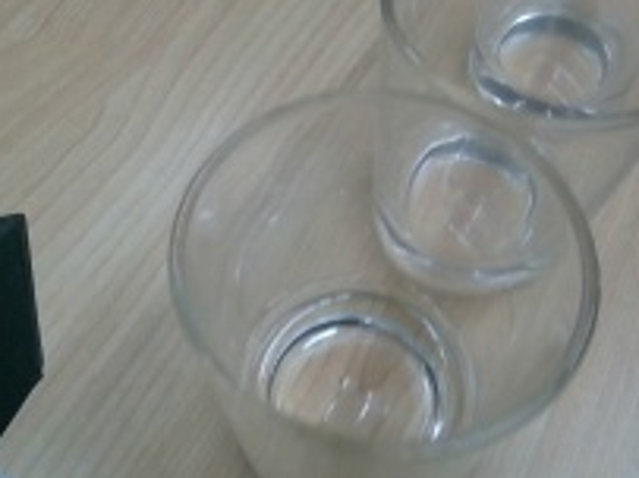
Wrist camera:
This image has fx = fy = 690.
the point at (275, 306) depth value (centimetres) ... 19.3
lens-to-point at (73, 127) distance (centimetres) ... 24.0
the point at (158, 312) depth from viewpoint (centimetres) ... 20.4
